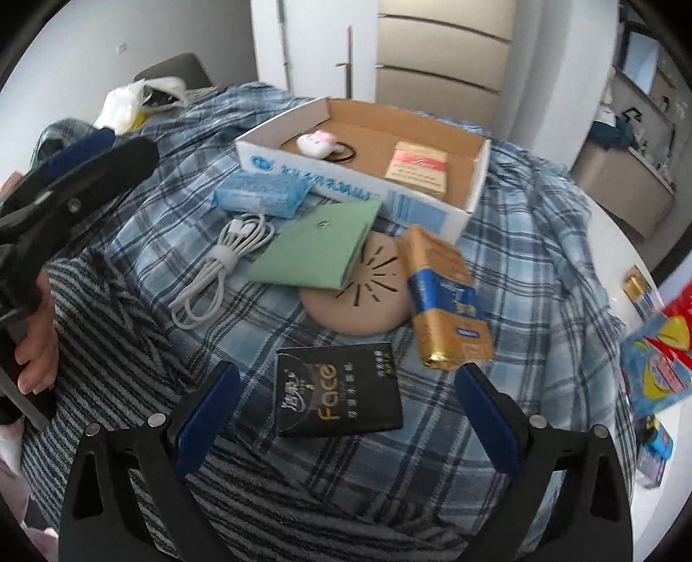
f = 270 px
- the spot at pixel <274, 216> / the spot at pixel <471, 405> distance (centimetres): 19.9
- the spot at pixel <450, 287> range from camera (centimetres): 14.9
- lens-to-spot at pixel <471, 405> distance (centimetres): 8.6
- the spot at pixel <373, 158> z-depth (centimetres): 28.2
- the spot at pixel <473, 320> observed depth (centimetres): 14.6
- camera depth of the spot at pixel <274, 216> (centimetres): 21.5
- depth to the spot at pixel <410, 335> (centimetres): 16.4
